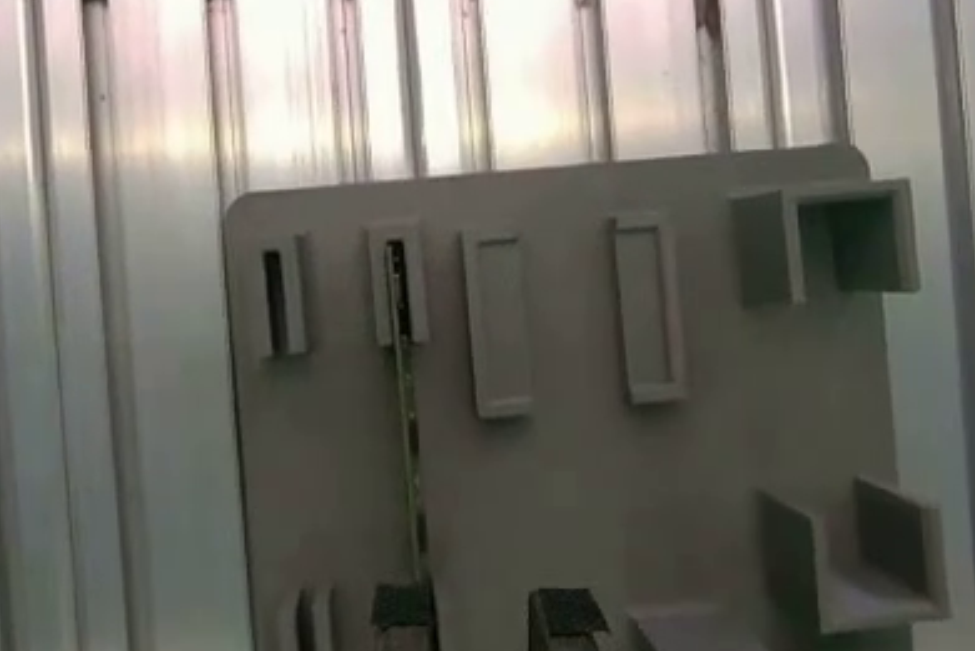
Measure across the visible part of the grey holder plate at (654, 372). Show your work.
True size ≈ 20.6 cm
Edges: (247, 510), (893, 455)
Size in the image = √((893 − 247)² + (510 − 455)²) = 648 px
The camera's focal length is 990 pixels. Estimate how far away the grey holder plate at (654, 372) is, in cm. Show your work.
Distance = focal length × true size / size in the image = 990 × 20.6 / 648 = 31.5 cm
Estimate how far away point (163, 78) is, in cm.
31.8
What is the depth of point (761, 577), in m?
0.312
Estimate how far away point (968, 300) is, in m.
0.325
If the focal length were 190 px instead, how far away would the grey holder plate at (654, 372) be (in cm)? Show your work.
Distance = focal length × true size / size in the image = 190 × 20.6 / 648 = 6.0 cm
